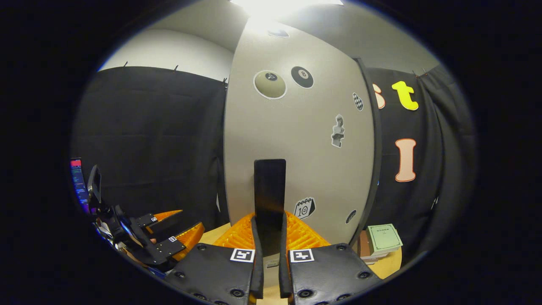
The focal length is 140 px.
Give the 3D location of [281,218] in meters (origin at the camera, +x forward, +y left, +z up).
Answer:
(0.119, -0.010, -0.070)

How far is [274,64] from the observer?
0.460 feet

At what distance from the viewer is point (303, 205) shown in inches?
6.28

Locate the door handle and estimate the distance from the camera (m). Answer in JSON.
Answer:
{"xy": [269, 186], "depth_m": 0.117}

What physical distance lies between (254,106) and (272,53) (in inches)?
4.11

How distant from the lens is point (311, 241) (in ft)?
0.255

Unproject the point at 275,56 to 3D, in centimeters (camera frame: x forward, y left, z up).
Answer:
(14.0, -0.5, 15.7)

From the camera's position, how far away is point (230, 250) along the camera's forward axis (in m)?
0.062

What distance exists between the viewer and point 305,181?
6.19 inches

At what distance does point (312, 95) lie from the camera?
154 millimetres

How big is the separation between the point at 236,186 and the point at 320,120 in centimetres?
13.3

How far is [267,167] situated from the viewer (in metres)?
0.115

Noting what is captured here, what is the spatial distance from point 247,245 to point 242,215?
5.8 cm

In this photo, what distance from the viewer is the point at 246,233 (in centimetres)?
9.2

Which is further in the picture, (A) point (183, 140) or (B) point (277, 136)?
(A) point (183, 140)
